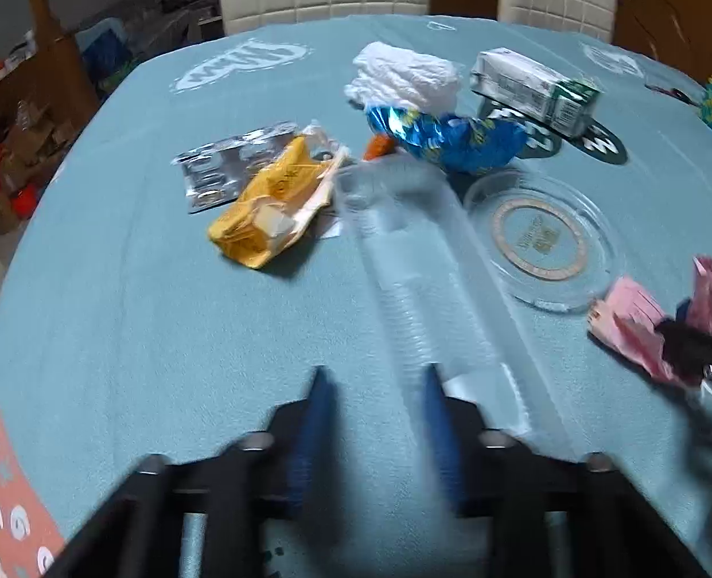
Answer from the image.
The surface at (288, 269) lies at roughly 162mm from the camera.
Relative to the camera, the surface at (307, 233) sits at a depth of 173mm.
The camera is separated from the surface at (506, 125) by 163mm.
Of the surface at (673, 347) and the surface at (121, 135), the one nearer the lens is the surface at (673, 347).
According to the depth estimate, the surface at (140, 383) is 131mm from the camera.
